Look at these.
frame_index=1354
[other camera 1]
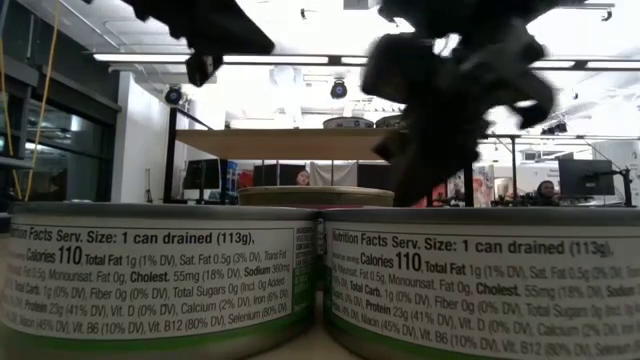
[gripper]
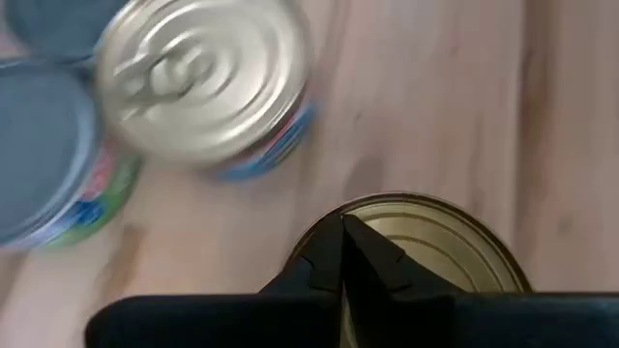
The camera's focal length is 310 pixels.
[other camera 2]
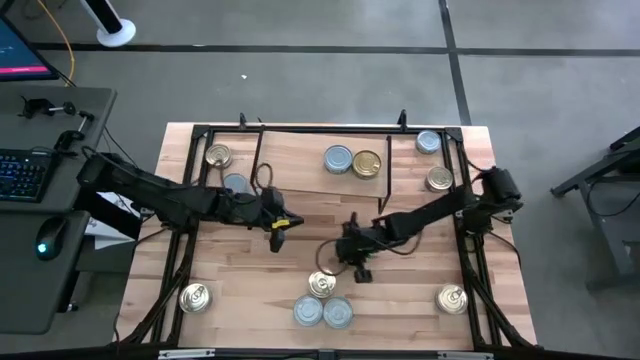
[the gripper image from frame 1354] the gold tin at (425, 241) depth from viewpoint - 131 millimetres.
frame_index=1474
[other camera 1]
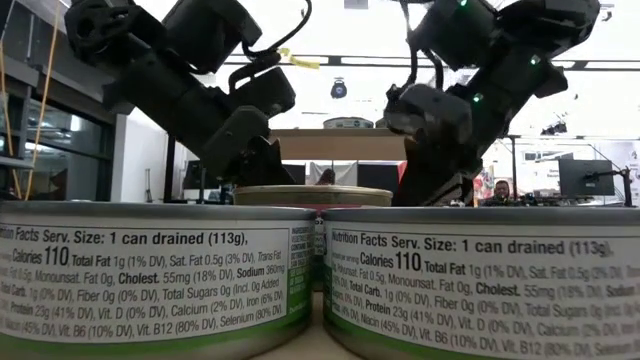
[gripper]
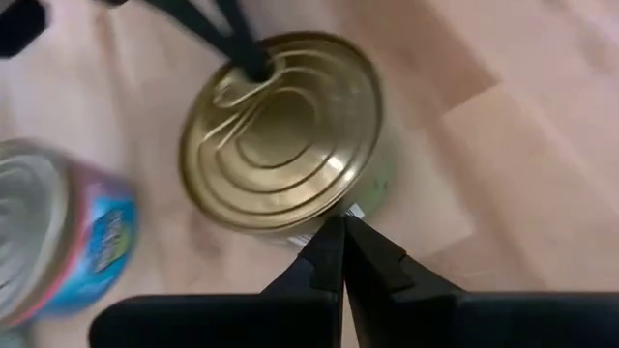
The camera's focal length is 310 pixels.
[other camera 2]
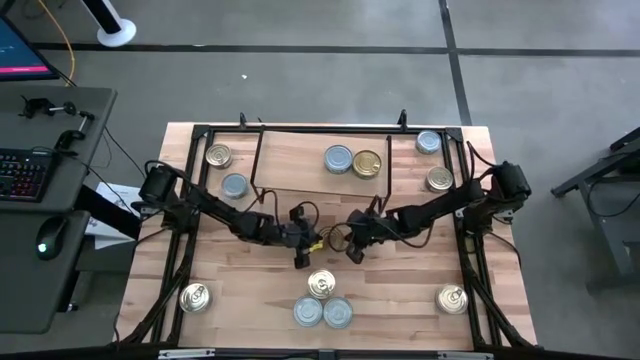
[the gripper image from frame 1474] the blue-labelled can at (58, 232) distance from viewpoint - 130 millimetres.
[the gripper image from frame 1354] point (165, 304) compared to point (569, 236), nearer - Point (165, 304).
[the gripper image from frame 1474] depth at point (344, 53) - 157 millimetres.
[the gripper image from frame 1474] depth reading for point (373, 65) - 149 millimetres.
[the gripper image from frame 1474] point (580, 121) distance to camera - 122 millimetres.
